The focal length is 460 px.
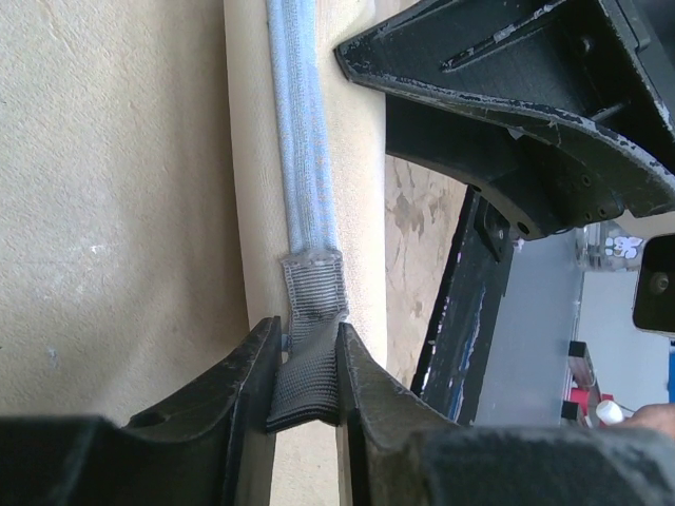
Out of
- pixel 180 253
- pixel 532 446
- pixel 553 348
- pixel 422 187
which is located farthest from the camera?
pixel 553 348

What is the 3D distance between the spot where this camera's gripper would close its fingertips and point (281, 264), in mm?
24

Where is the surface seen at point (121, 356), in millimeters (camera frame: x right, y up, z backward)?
(-75, -36, -157)

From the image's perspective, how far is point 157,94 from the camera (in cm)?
16.8

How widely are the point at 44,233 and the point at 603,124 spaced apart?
18.2 centimetres

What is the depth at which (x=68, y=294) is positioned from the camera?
0.467ft

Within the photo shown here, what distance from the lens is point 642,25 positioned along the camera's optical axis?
0.467 ft

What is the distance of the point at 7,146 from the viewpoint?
12.9 cm

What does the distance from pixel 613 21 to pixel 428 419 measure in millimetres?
138

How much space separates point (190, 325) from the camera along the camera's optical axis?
181 mm

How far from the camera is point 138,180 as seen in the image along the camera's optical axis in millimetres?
162

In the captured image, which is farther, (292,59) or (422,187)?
(422,187)

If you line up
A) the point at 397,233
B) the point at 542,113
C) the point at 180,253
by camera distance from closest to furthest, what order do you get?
the point at 542,113
the point at 180,253
the point at 397,233

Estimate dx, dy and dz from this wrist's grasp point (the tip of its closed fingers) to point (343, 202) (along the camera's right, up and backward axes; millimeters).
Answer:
(11, 43, -11)

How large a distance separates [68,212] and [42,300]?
2.9cm

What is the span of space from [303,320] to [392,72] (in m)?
0.087

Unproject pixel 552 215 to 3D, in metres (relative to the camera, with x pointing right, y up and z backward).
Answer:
(0.103, 0.018, -0.219)

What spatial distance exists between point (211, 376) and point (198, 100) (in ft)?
0.425

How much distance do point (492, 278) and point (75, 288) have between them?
1.316 ft

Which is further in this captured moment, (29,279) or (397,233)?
(397,233)

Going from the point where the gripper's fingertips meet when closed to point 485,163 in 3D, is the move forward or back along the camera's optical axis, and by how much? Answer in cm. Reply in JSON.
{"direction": "forward", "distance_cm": 6.7}

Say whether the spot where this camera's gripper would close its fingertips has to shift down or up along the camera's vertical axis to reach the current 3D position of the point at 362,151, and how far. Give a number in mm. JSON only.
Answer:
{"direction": "up", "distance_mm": 62}

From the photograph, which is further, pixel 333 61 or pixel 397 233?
pixel 397 233

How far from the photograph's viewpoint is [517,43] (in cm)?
15.1

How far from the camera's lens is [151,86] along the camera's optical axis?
0.545 ft

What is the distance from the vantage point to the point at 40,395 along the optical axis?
0.136m

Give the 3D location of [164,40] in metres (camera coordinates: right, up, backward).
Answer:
(-0.066, 0.080, -0.171)
